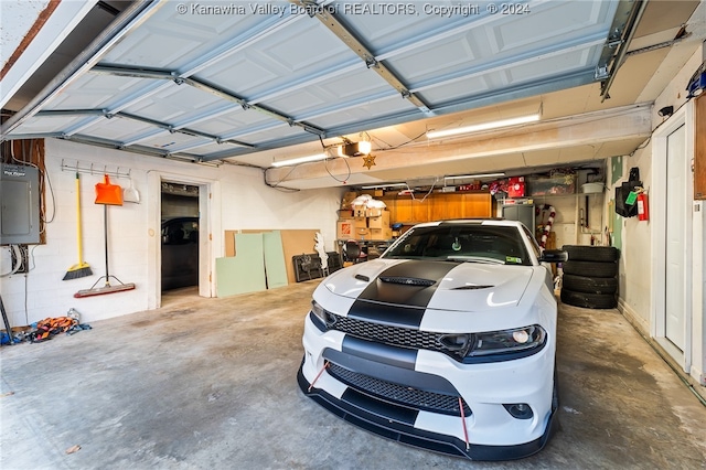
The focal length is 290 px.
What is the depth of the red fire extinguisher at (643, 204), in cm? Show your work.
Edge pixels: (643, 191), (643, 221)
True span ~ 34.6 cm
Span in pixels = 221 - 191 = 30 px
Distance from the camera = focal length * true span / span in pixels = 290 * 34.6 / 30 = 334.5 cm
